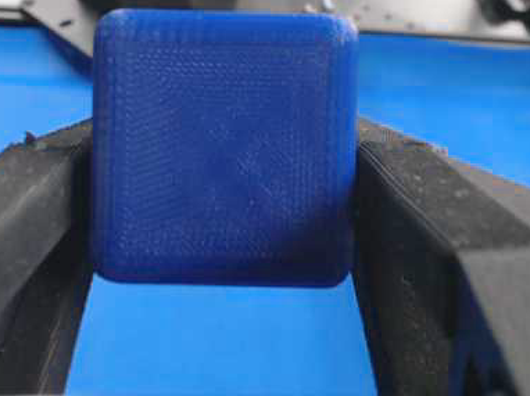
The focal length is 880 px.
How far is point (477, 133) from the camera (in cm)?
61.9
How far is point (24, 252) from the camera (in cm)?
10.8
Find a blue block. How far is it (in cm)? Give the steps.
Position in the image: (224, 111)
Edge pixels: (221, 284), (227, 14)
Size in pixels = sqrt((227 - 221)^2 + (284 - 14)^2) = 270 px
Actual size: about 4.0 cm
Distance = focal length * actual size / size in pixels = 880 * 4.0 / 270 = 13.0 cm
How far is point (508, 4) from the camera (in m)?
0.748
